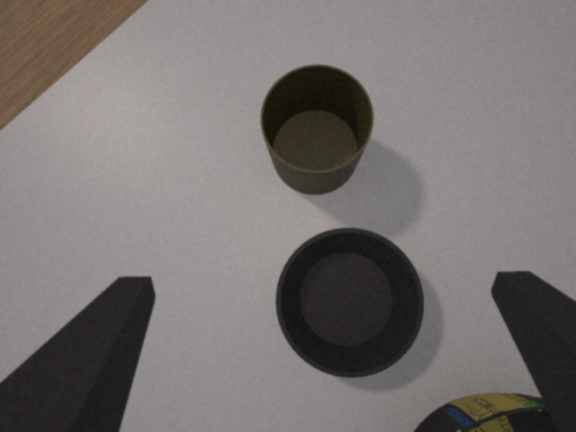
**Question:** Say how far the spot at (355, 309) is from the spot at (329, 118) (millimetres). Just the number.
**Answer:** 125

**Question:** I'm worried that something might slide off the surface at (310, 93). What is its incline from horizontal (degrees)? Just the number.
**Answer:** 90

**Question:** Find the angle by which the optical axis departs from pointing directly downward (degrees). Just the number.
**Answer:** 8

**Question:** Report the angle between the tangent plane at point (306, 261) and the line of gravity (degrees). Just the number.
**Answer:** 27

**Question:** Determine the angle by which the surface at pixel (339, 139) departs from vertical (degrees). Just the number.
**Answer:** 90

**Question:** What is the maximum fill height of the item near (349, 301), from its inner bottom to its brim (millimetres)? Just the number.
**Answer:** 21

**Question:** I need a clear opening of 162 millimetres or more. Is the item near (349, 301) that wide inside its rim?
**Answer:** No

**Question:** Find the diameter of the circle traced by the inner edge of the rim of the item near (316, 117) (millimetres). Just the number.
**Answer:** 56

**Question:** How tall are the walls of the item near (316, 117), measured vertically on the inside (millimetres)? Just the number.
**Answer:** 60

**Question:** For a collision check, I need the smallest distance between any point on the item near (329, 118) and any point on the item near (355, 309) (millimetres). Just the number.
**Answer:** 26

